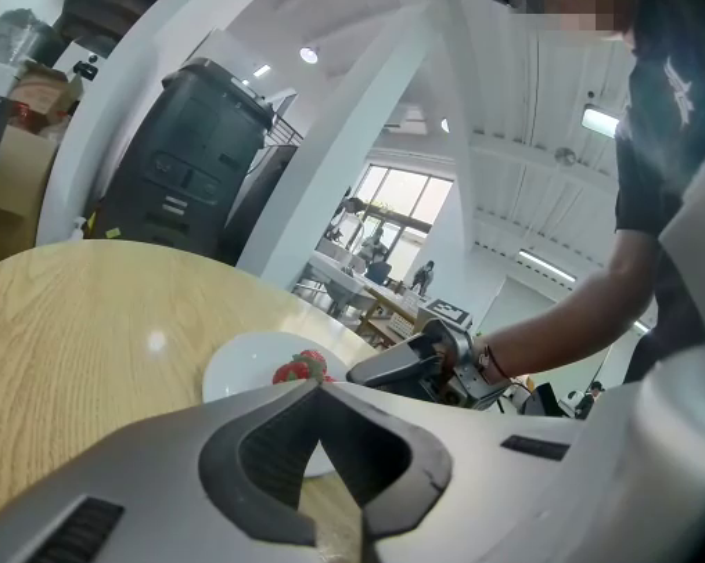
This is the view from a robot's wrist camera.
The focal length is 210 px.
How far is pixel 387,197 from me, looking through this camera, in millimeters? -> 5617 millimeters
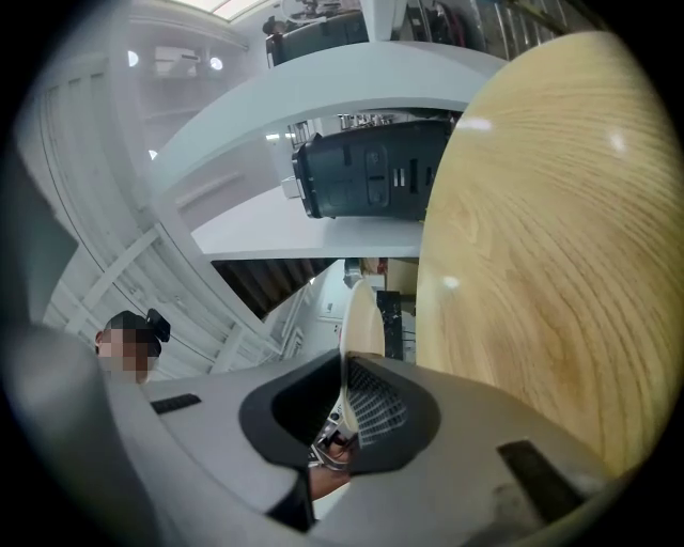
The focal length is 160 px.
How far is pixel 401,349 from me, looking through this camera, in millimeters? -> 731 millimeters
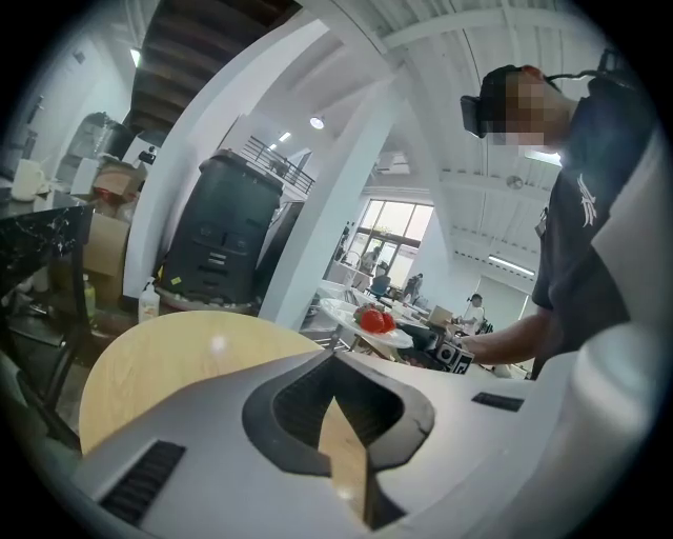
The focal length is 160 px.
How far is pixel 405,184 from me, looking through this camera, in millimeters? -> 5024 millimeters
